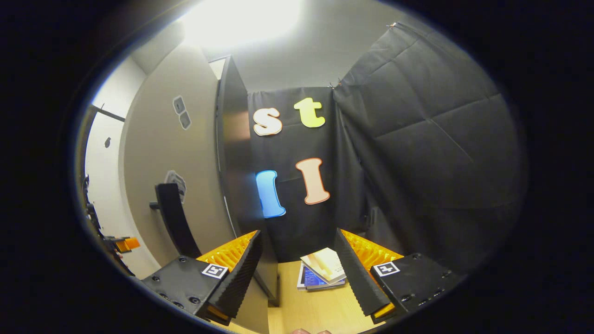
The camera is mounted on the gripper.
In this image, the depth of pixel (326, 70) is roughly 0.998 metres.
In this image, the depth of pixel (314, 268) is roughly 0.501 metres.
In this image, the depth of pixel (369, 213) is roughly 0.843 metres.
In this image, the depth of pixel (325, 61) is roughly 0.910 metres.
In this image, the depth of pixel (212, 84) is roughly 0.267 metres.
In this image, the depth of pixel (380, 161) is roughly 0.674 metres.
